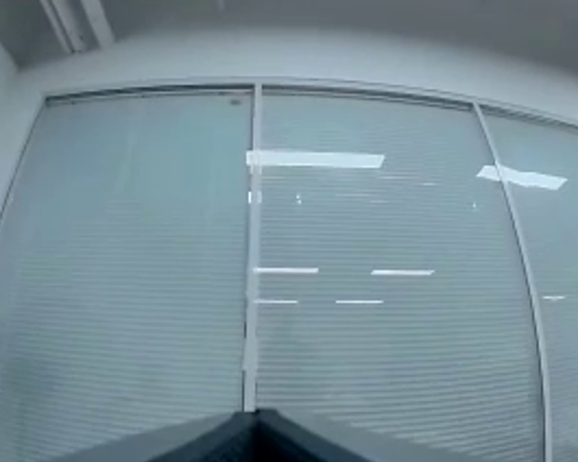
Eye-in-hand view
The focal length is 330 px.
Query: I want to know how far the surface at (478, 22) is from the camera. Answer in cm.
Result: roughly 187.0 cm
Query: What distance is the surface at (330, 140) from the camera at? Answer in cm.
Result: roughly 133.2 cm
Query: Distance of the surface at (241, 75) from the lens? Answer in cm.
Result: roughly 141.5 cm
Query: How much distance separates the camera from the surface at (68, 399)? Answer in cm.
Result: roughly 83.4 cm
